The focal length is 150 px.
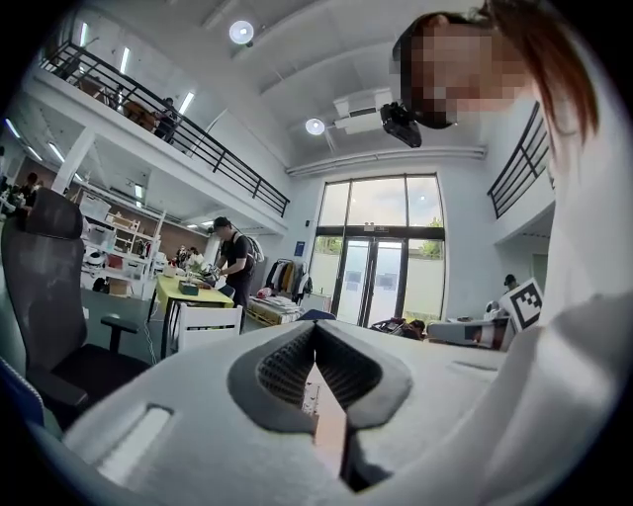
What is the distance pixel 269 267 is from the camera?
4.740 metres

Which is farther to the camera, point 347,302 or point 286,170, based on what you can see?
point 286,170

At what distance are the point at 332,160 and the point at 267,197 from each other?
229.9 cm

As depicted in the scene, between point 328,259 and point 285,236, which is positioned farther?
point 285,236

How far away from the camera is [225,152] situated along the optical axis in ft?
9.517

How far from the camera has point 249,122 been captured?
3351 millimetres

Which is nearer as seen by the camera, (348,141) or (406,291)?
(406,291)

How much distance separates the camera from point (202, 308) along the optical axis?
25.02 inches

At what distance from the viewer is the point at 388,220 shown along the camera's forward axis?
3695 mm

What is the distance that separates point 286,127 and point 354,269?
203.32 inches

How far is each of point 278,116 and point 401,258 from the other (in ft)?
18.697

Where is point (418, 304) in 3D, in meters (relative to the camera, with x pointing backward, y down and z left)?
(-2.868, 1.258, -2.321)

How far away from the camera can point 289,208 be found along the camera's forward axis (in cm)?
508.7

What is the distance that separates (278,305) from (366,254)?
2467mm

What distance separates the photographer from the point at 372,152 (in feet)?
11.927

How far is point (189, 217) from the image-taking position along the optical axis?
4950 millimetres

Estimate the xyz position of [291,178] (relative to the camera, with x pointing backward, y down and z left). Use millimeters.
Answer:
(-5332, -2689, 920)

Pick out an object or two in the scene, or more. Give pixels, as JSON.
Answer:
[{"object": "holder", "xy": [309, 395]}]
